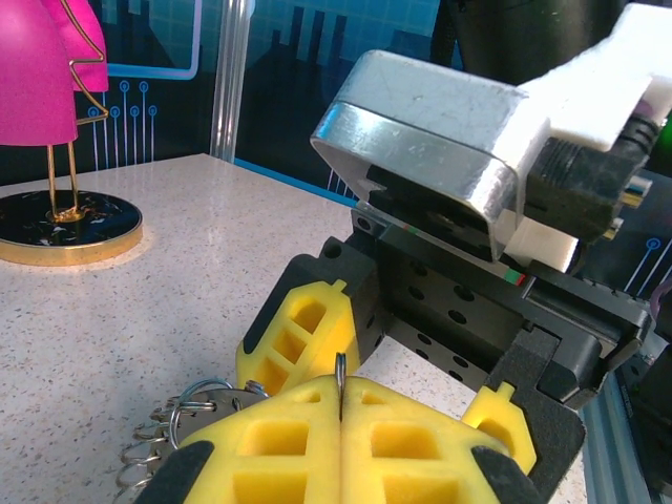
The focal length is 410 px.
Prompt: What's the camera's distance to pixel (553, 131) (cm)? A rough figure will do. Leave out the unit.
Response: 7

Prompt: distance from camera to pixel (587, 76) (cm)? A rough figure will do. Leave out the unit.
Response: 7

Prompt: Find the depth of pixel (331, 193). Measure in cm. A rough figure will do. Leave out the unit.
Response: 81

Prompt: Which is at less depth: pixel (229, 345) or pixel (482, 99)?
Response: pixel (482, 99)

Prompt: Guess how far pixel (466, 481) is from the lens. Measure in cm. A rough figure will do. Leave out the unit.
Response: 6

